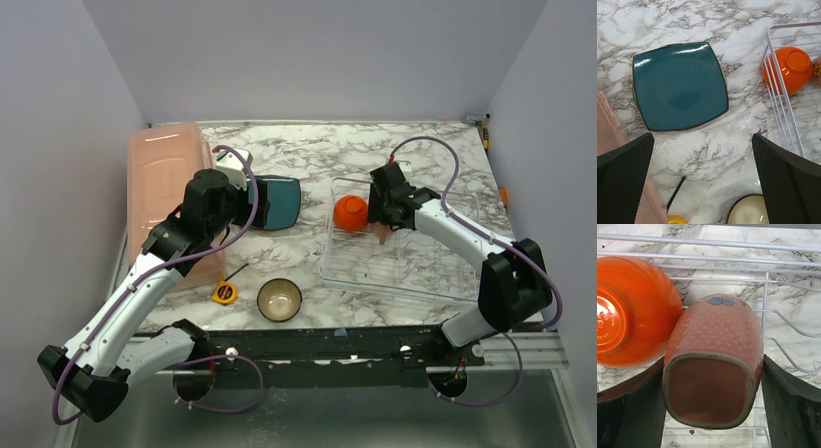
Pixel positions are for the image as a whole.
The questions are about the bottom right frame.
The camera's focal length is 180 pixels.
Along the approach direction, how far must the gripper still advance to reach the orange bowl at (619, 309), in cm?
2.0 centimetres
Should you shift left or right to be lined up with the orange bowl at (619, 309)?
left
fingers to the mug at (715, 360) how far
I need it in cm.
5.0 centimetres
